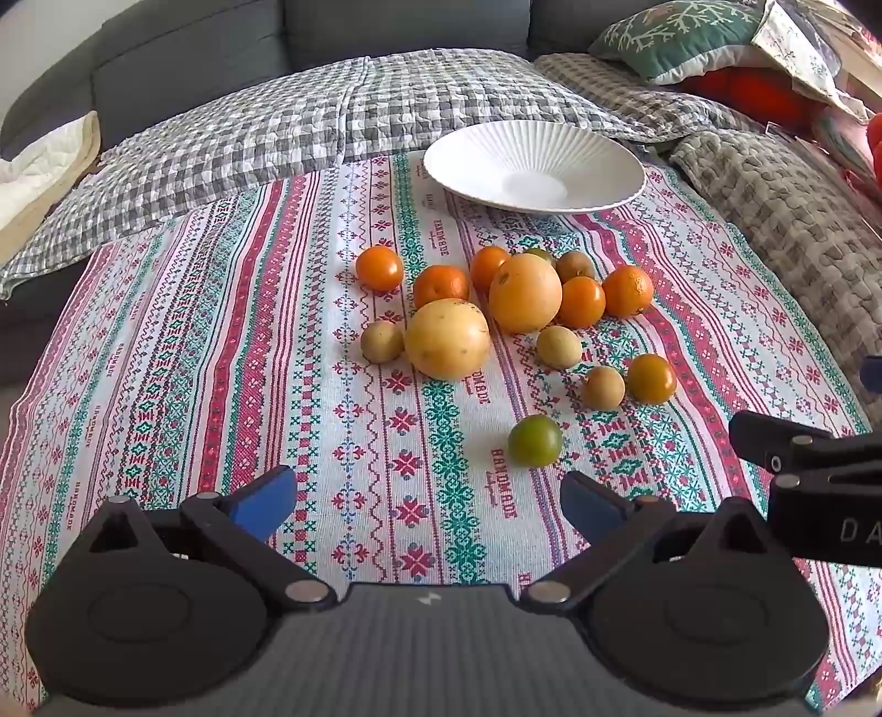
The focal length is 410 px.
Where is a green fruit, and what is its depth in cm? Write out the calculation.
Position in the image: (534, 439)
Edges: (507, 441), (562, 441)
Span in the image = 562 - 507 = 55 px
Actual span ≈ 2.8 cm
Depth = focal length × actual span / span in the image = 410 × 2.8 / 55 = 20.9 cm
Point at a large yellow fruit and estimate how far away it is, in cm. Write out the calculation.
Position in the image: (448, 340)
Edges: (404, 339), (490, 339)
Span in the image = 490 - 404 = 86 px
Actual span ≈ 5.1 cm
Depth = focal length × actual span / span in the image = 410 × 5.1 / 86 = 24.3 cm
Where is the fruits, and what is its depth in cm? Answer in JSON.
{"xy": [524, 292], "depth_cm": 24.4}
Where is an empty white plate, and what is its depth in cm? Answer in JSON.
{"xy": [479, 165], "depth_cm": 38.2}
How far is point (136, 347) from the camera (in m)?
0.30
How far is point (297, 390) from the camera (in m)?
0.25
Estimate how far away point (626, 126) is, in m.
0.41
